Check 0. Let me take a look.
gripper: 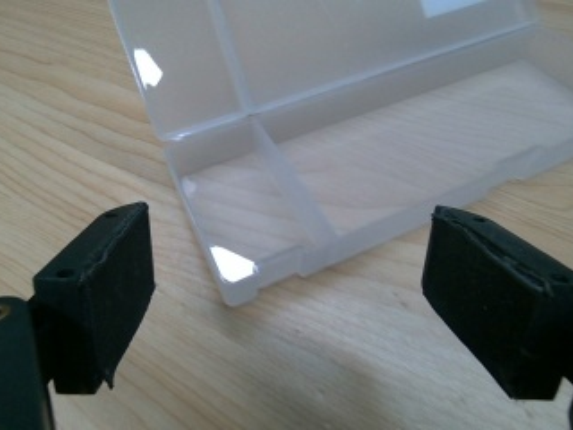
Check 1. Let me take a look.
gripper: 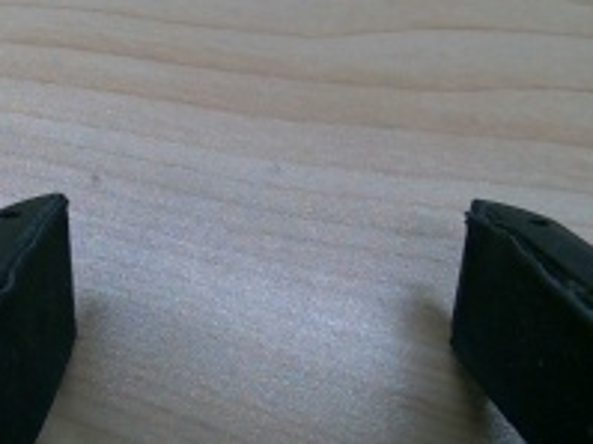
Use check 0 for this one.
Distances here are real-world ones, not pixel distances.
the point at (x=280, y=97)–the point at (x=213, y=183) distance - 5.1 cm
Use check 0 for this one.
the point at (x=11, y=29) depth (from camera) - 24.6 cm
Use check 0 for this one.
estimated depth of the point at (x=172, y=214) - 16.4 cm
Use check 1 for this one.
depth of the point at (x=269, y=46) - 13.8 cm
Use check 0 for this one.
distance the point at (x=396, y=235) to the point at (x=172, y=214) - 9.3 cm
